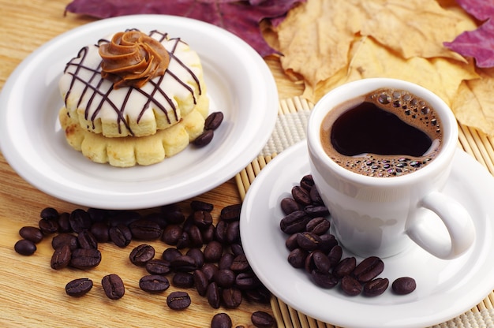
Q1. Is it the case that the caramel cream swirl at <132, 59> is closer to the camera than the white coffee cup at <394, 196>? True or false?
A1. false

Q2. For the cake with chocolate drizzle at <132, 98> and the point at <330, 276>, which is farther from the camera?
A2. the cake with chocolate drizzle at <132, 98>

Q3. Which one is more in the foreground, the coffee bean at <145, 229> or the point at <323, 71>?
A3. the coffee bean at <145, 229>

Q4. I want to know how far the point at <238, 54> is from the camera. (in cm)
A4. 47.2 cm

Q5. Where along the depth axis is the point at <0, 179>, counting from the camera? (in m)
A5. 0.448 m

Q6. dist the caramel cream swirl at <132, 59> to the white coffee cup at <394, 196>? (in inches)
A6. 5.7 in

